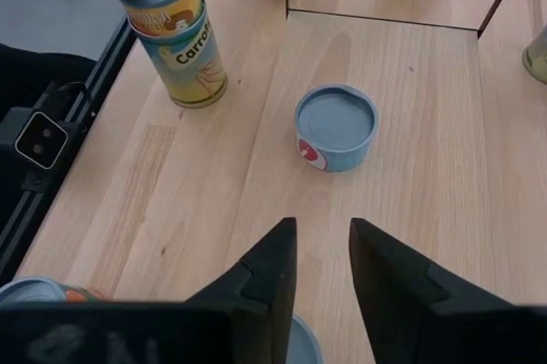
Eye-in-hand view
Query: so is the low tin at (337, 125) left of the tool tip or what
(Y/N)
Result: N
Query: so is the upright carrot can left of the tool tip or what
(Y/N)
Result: Y
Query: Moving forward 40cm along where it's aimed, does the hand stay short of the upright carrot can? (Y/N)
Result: N
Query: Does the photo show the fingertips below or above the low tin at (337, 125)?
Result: below
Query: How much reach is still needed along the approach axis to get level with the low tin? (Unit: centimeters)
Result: 17.4cm
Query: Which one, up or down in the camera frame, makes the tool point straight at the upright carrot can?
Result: up
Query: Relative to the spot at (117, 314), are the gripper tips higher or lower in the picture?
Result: higher
